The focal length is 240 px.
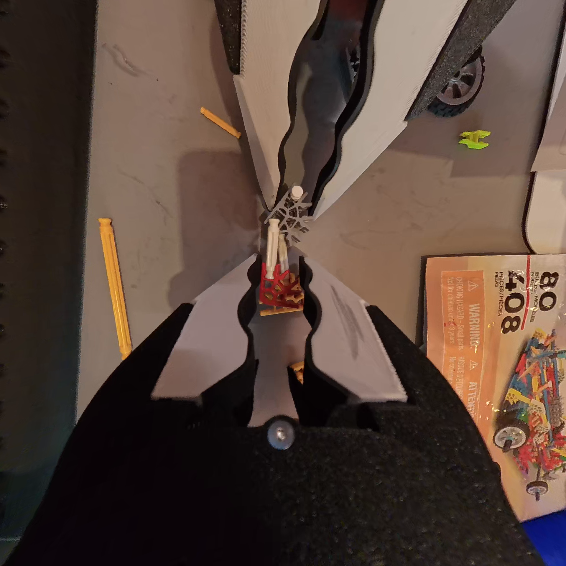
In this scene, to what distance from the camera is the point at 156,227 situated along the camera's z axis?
0.147m

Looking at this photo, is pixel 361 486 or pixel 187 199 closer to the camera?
pixel 361 486

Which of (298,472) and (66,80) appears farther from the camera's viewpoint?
(66,80)

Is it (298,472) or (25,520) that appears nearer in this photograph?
(298,472)

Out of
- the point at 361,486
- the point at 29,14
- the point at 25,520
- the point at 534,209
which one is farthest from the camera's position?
the point at 534,209

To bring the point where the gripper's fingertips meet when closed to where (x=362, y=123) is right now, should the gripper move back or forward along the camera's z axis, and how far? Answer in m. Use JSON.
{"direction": "back", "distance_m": 0.055}

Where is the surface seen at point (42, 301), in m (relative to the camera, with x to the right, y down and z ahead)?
(-0.130, 0.010, 0.128)

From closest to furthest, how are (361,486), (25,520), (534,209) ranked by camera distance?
(361,486) → (25,520) → (534,209)

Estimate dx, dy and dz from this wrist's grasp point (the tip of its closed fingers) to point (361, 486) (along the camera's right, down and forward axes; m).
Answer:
(0.014, 0.053, -0.108)

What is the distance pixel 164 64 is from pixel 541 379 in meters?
0.358

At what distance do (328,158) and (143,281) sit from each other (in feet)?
0.471

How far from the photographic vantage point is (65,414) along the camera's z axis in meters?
0.147

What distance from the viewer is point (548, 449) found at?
0.689 ft

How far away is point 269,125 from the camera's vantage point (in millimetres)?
101

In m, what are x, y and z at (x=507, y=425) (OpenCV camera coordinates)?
(0.186, 0.118, 0.197)

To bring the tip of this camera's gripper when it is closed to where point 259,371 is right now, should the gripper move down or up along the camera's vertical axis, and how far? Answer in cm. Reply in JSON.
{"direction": "down", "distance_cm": 7.8}

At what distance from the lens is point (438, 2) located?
71 millimetres

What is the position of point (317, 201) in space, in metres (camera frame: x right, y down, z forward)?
(0.019, -0.044, 0.128)

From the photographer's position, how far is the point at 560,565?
0.637 feet

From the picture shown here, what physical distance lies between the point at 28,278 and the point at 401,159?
0.233m

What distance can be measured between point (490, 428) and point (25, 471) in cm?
31.9

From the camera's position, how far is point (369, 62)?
0.274ft

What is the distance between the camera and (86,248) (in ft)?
0.467

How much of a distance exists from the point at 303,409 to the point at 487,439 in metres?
0.154

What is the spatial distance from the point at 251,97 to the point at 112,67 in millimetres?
102

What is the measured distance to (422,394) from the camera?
0.064m

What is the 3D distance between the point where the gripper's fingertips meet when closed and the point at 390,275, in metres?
0.082
